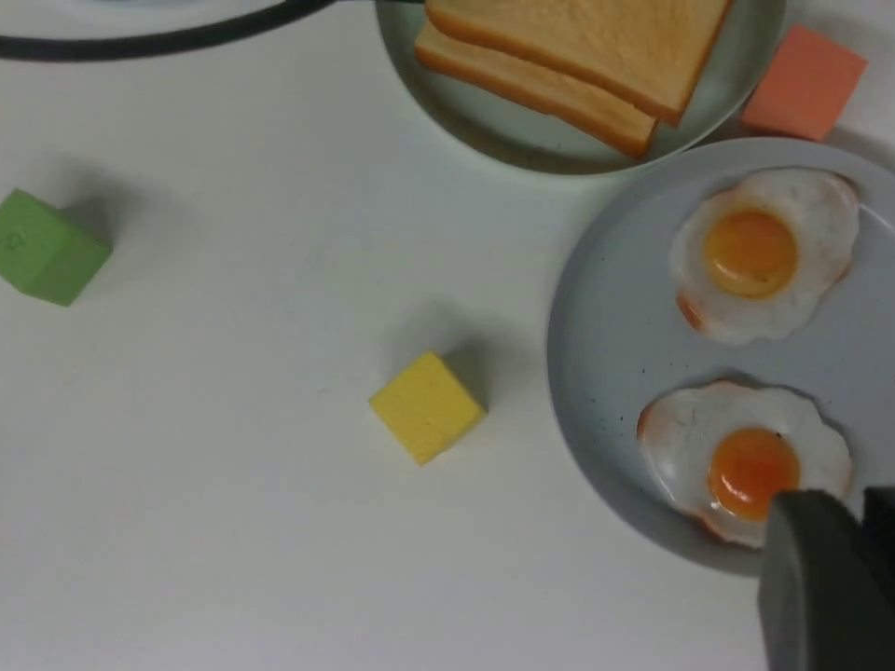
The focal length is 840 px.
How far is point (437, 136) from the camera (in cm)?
40.2
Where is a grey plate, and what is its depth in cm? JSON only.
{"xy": [892, 364], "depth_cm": 37.3}
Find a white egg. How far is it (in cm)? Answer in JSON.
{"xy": [764, 240], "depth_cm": 37.3}
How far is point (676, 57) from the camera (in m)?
0.357
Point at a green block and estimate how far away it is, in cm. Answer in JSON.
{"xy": [34, 248], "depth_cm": 36.6}
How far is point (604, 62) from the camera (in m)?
0.360
